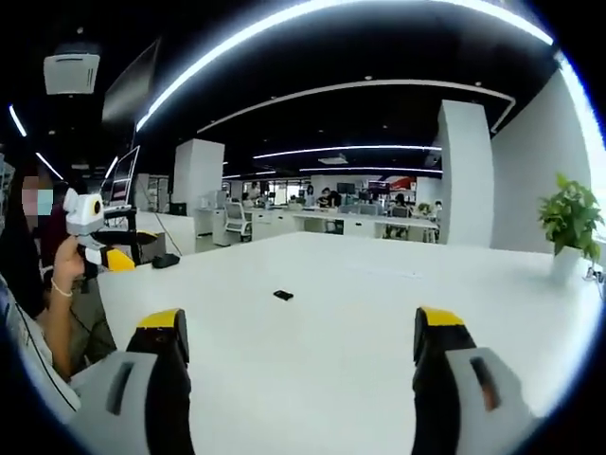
- Range to the spot at [456, 201], in m?
- 2.04 meters
- What is the depth value of the spot at [228, 95], in m?
- 2.69 meters
- I need to know: is the spot at [395, 324] over 0.2 meters from the camera?
- yes
- Please compare the spot at [261, 219] and the spot at [394, 177] and say which is nearer to the camera.
- the spot at [261, 219]
